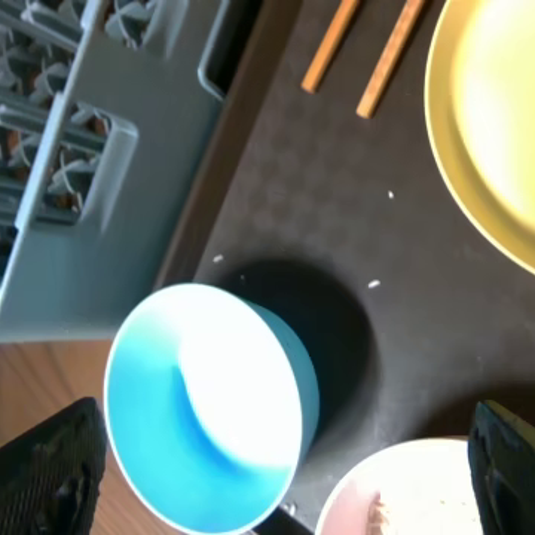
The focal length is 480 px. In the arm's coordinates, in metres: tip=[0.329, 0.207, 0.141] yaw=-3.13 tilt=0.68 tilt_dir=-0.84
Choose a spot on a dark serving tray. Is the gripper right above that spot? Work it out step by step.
Dark serving tray: pixel (431, 341)
Going straight down, the gripper lands at: (430, 359)
Offset right in the picture: about 0.001 m
Offset up in the picture: about 0.009 m
Picture right, in the arm's axes = (cos(yaw), sin(yaw)) = (cos(-3.13), sin(-3.13)) = (-1.000, -0.012)
Picture up, in the arm's axes = (-sin(yaw), cos(yaw)) = (0.012, -1.000)
Move = offset right * picture right + offset up * picture up = 0.001 * (-1.000, -0.012) + 0.009 * (0.012, -1.000) = (-0.001, -0.009) m
New position = tip + move = (0.329, 0.207) + (-0.001, -0.009) = (0.328, 0.198) m
Distance to move = sqrt((-0.001)^2 + (-0.009)^2) = 0.009 m
Lined up (within 0.02 m)? 0.009 < 0.02, so yes
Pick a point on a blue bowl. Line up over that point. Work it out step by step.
Blue bowl: pixel (211, 387)
Going straight down, the gripper lands at: (430, 359)
Offset right in the picture: about -0.123 m
Offset up in the picture: about -0.025 m
Picture right, in the arm's axes = (cos(yaw), sin(yaw)) = (cos(-3.13), sin(-3.13)) = (-1.000, -0.012)
Picture up, in the arm's axes = (-sin(yaw), cos(yaw)) = (0.012, -1.000)
Move = offset right * picture right + offset up * picture up = -0.123 * (-1.000, -0.012) + (-0.025) * (0.012, -1.000) = (0.123, 0.026) m
New position = tip + move = (0.329, 0.207) + (0.123, 0.026) = (0.452, 0.233) m
Distance to move = sqrt(0.123^2 + 0.026^2) = 0.126 m
Lined up before moving (within 0.02 m)? 0.126 >= 0.02, so no
